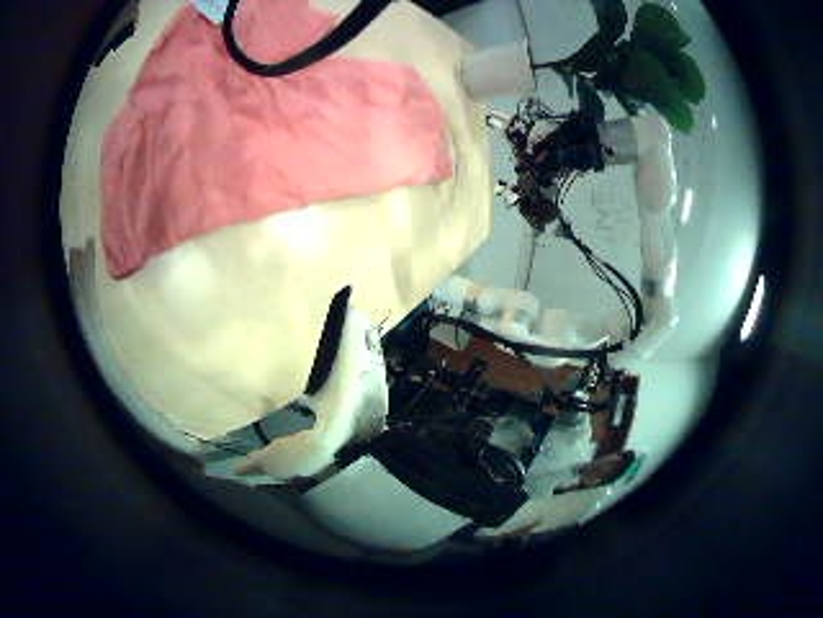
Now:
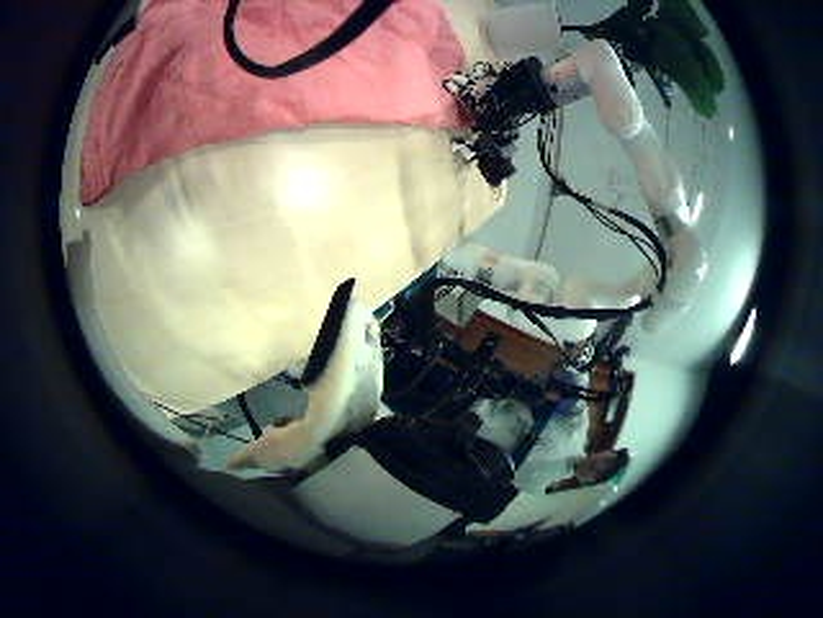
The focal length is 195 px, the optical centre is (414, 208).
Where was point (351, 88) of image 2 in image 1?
[342, 169]
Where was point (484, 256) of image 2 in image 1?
[469, 289]
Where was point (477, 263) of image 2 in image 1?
[462, 295]
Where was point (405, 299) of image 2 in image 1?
[399, 332]
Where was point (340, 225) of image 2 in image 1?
[338, 280]
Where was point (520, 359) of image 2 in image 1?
[515, 378]
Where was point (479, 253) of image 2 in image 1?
[465, 286]
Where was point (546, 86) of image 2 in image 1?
moved
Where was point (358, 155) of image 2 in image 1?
[351, 221]
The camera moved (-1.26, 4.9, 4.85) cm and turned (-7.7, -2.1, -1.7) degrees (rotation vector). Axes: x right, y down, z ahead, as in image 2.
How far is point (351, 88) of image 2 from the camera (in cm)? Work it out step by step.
Same point in image 1: (342, 169)
Lens distortion: too large to triangulate
Estimated depth ≈ 19.5 cm
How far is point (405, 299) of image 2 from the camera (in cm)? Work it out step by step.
Same point in image 1: (399, 332)
Lens distortion: too large to triangulate
Estimated depth ≈ 49.1 cm
